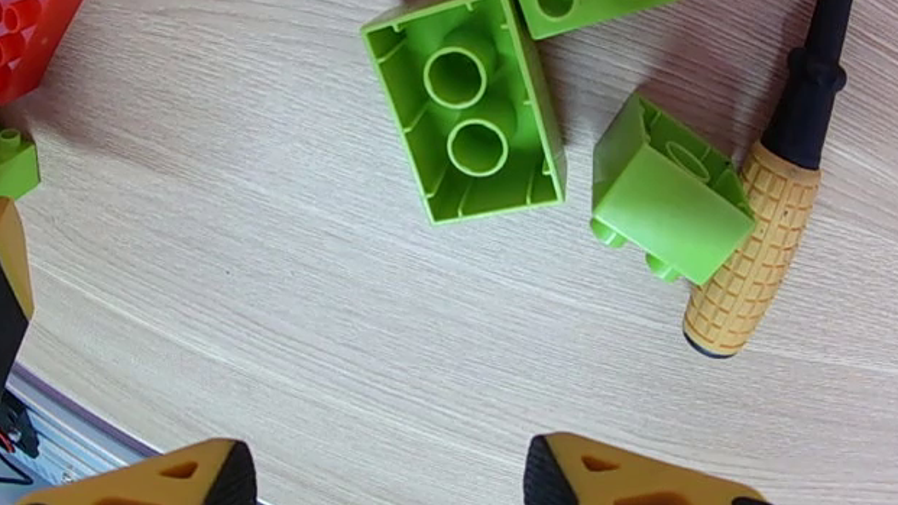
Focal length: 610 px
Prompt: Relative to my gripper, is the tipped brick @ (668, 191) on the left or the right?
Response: right

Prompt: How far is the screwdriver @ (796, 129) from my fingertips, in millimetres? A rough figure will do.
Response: 106

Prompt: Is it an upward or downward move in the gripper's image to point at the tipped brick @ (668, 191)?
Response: up

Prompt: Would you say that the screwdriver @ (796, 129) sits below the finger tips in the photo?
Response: no

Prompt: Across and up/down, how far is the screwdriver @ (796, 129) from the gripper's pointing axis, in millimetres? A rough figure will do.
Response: 88 right / 42 up

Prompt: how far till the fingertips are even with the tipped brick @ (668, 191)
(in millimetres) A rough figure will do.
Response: 37

